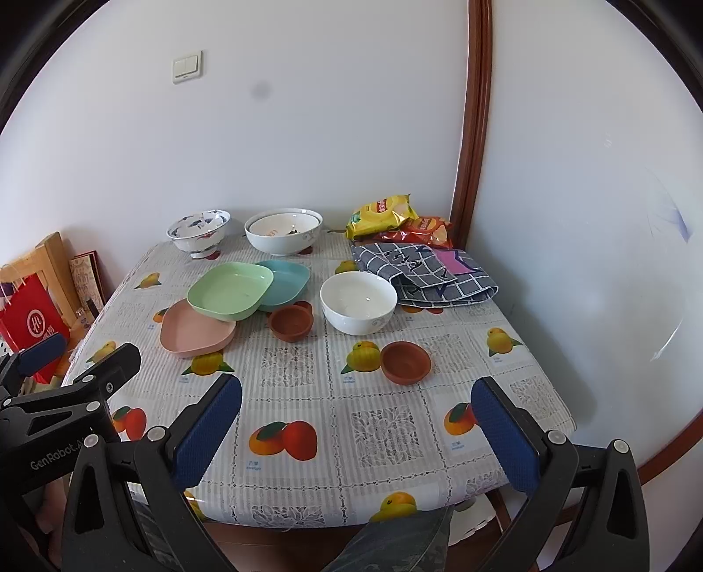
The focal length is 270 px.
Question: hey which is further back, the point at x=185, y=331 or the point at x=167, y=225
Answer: the point at x=167, y=225

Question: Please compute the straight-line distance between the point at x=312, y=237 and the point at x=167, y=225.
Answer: ~498mm

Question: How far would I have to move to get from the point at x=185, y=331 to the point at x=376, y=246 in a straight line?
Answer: ~431mm

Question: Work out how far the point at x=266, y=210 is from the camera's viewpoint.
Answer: ~719mm

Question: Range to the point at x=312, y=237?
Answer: ~607mm

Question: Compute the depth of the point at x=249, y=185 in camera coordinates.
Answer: ~668mm

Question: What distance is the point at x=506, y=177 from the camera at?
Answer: ~586mm

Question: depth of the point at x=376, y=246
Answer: ~597mm

